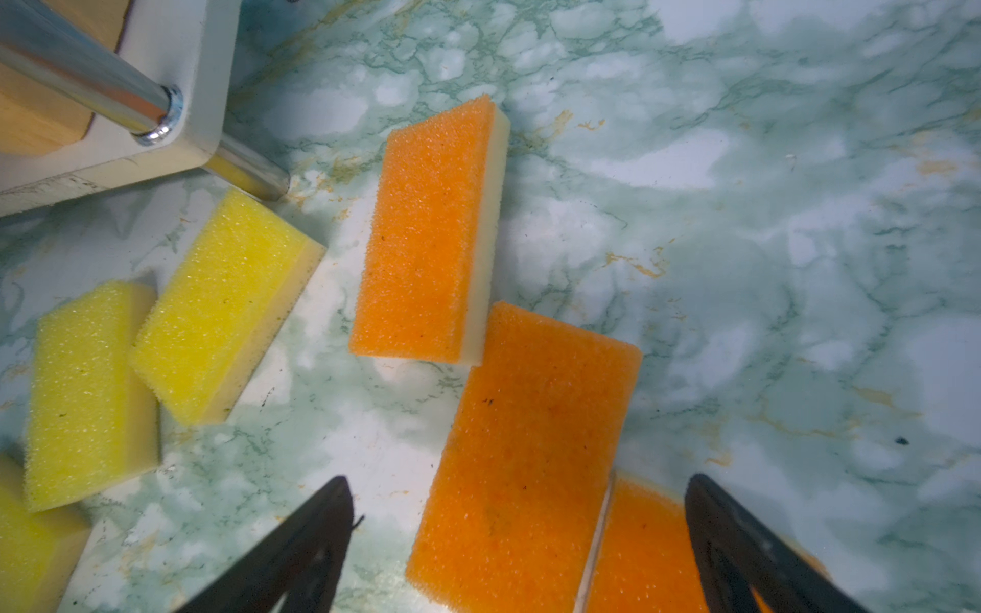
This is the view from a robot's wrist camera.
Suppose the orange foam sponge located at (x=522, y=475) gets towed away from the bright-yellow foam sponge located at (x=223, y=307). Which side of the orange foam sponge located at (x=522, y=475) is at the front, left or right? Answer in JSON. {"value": "right"}
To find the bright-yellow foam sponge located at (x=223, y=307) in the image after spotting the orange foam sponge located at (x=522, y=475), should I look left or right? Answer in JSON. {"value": "left"}
